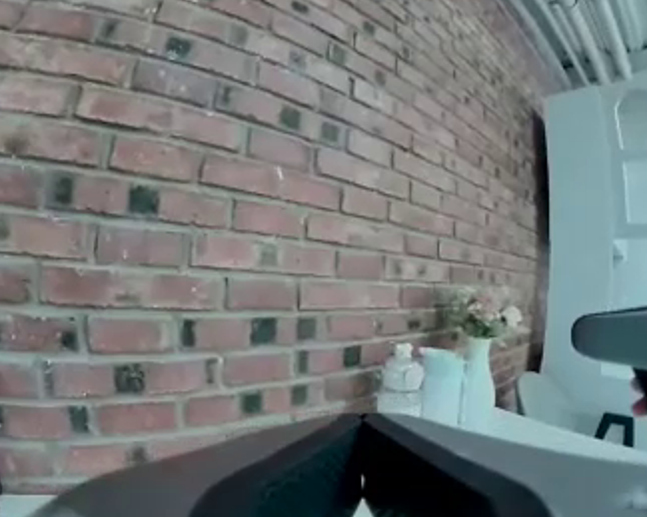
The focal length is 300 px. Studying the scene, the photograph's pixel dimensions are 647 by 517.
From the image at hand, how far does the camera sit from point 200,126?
0.400 m

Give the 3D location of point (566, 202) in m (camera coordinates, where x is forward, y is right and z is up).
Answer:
(0.945, 0.935, 0.222)

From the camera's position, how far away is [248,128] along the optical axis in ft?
1.438

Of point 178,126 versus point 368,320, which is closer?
point 178,126

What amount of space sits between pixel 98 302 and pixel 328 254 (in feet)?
1.149

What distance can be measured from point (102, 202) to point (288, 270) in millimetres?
279

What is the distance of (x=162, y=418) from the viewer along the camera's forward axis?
37.0 centimetres

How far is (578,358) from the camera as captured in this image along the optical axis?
850 millimetres

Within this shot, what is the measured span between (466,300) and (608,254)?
2.332 feet

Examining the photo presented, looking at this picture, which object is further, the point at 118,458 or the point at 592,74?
the point at 592,74

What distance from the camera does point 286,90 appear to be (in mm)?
469

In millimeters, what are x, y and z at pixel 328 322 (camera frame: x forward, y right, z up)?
(520, 8, -112)

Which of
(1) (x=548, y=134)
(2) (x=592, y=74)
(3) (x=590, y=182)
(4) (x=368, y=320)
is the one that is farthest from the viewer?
(2) (x=592, y=74)

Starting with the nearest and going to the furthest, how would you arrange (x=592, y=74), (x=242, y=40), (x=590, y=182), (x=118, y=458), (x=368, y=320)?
(x=118, y=458) < (x=242, y=40) < (x=368, y=320) < (x=590, y=182) < (x=592, y=74)

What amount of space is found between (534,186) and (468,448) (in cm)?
134.1

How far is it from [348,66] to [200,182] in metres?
0.375

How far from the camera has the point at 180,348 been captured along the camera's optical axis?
0.390m

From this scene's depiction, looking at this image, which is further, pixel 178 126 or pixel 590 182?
pixel 590 182

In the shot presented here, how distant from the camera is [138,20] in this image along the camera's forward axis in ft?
1.103

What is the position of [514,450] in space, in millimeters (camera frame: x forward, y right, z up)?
(68, 54, -56)

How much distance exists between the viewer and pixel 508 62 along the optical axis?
977 millimetres

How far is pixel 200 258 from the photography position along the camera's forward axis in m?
0.406

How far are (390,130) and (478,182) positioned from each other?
37.0cm
